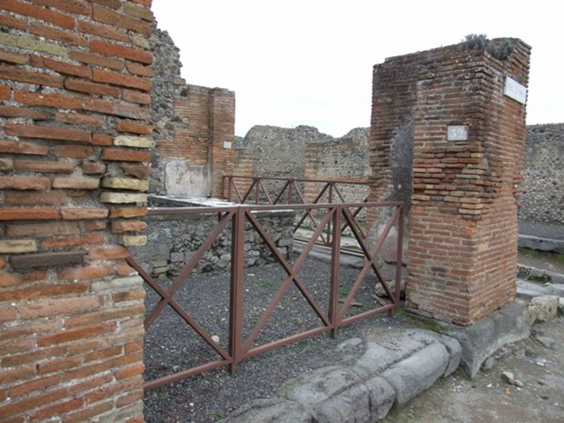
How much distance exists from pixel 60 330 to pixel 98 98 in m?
0.98

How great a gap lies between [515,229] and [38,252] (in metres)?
5.13

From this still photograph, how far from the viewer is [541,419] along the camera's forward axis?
356 centimetres

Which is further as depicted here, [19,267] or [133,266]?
[133,266]

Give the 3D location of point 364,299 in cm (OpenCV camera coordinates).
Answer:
(99, 105, 520)

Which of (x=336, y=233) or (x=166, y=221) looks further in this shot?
(x=166, y=221)

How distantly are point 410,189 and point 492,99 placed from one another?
1.56 m

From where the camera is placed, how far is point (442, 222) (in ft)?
14.7

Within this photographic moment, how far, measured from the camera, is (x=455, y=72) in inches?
171

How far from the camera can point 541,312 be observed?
558 centimetres

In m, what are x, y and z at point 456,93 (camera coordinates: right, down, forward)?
(1.76, -1.18, 4.35)

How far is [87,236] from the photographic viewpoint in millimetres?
1860

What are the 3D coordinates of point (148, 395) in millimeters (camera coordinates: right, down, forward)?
(-868, 1197, 2814)

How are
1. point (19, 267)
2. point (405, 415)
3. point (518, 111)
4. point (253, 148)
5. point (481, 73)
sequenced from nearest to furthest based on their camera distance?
point (19, 267)
point (405, 415)
point (481, 73)
point (518, 111)
point (253, 148)

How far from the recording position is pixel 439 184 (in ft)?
14.8

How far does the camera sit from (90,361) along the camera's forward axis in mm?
1894

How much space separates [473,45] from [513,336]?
10.6ft

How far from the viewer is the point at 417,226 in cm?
466

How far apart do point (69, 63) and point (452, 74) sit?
377cm

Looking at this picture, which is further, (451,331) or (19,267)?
(451,331)

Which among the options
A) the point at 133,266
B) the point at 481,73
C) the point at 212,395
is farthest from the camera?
the point at 481,73

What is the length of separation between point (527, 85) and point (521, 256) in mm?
5918

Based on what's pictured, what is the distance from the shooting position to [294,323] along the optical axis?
4.28 m
